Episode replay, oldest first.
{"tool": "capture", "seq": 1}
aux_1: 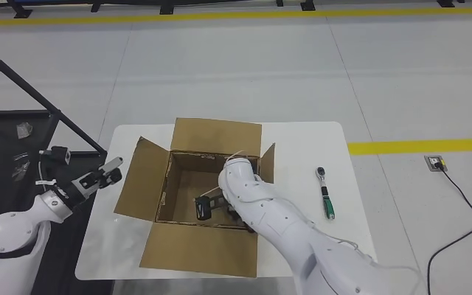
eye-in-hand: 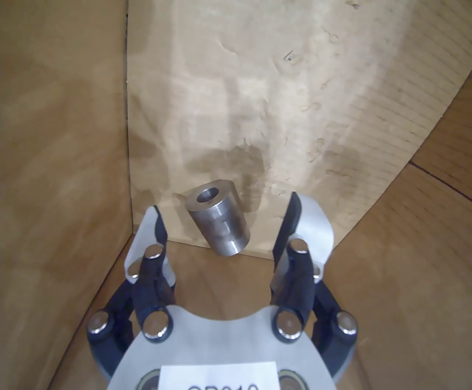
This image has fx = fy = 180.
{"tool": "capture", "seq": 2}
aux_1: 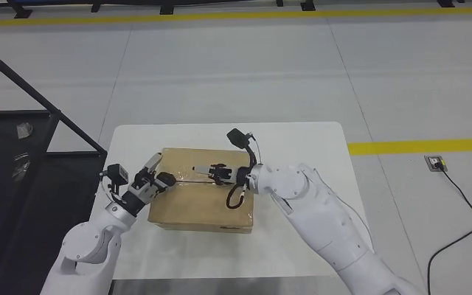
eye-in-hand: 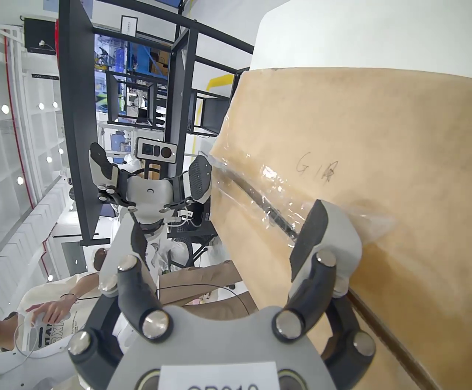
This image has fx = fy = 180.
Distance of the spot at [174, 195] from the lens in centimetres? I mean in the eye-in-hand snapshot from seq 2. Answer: ~24.6 centimetres
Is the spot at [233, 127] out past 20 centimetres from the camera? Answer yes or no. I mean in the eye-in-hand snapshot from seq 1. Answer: no
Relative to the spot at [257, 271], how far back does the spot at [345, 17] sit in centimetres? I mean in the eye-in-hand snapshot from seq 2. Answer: ~5.7 centimetres
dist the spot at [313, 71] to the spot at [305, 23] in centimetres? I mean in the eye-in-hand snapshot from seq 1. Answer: ~2.6 centimetres
